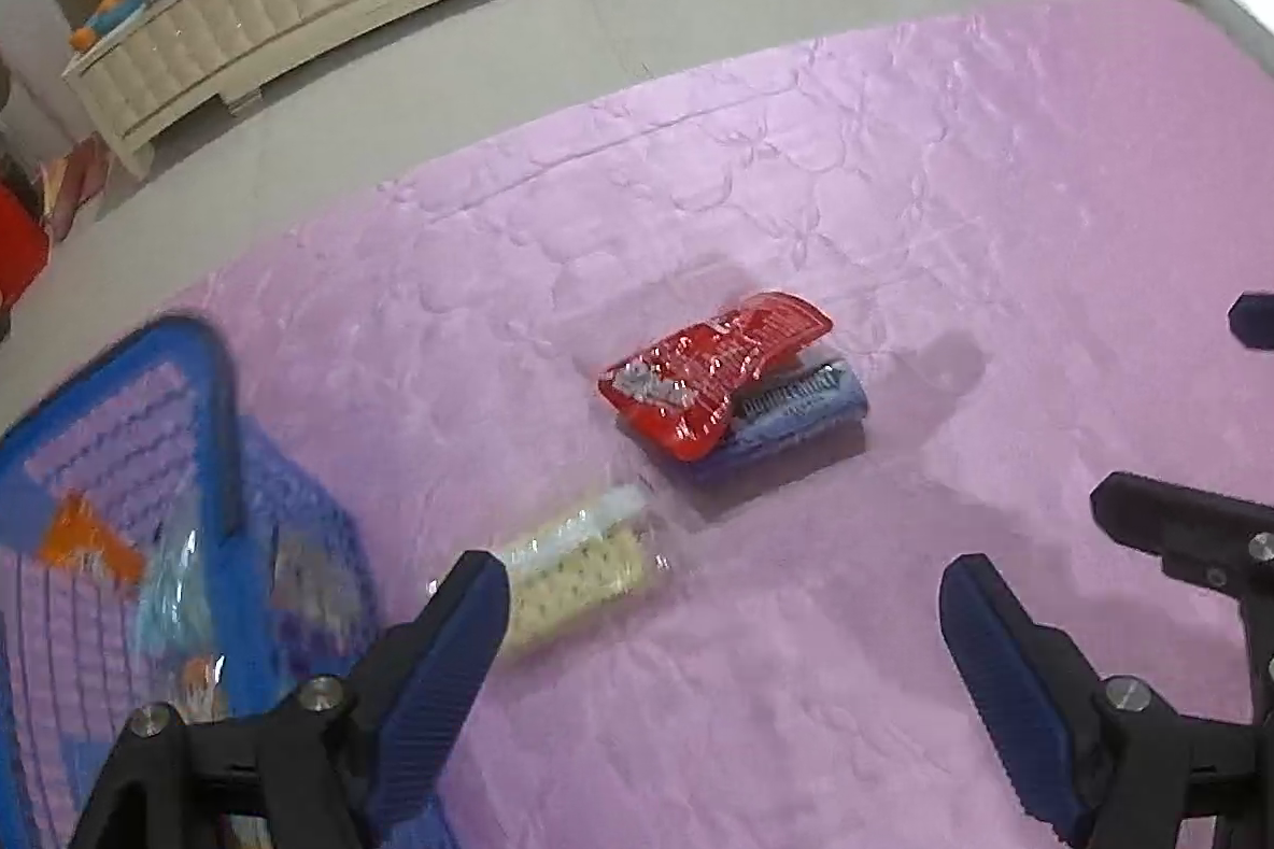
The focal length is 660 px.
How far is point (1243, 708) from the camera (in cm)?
19.7
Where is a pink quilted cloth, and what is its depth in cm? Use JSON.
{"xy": [737, 816], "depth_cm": 20.0}
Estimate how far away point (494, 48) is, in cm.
111.4
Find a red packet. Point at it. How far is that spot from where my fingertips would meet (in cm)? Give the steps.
Where the fingertips would meet: pixel (719, 550), depth ≈ 13.1 cm
Red packet: pixel (677, 388), depth ≈ 25.9 cm
Ahead = object depth - fingertip depth = 25.9 - 13.1 = 12.8 cm
Right of the fingertips ≈ -1.7 cm
Down from the fingertips ≈ -3.0 cm
Total distance = sqrt(ahead^2 + right^2 + down^2) = sqrt(12.8^2 + (-1.7)^2 + (-3.0)^2) = 13.3 cm
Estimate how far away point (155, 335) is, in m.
0.159
